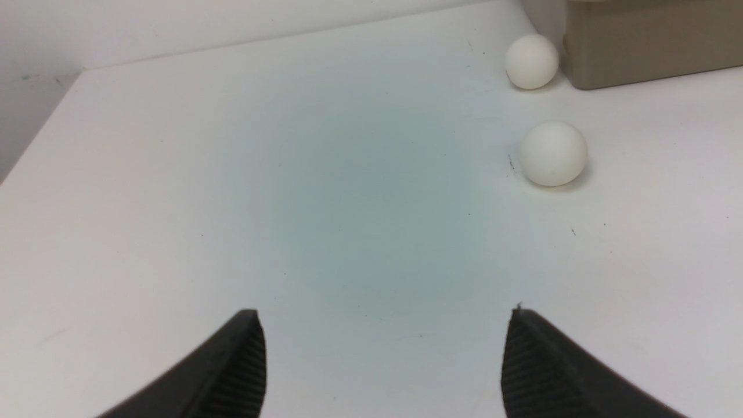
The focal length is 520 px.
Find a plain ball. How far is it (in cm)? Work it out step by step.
Position in the image: (553, 152)
Edges: (519, 153), (587, 153)
Apparent size = 587 − 519 = 68 px
Real size ≈ 3.9 cm
Depth = focal length × real size ÷ apparent size = 520 × 3.9 ÷ 68 = 29.8 cm
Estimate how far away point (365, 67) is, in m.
0.490
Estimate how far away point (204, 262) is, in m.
0.335
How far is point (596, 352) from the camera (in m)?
0.247
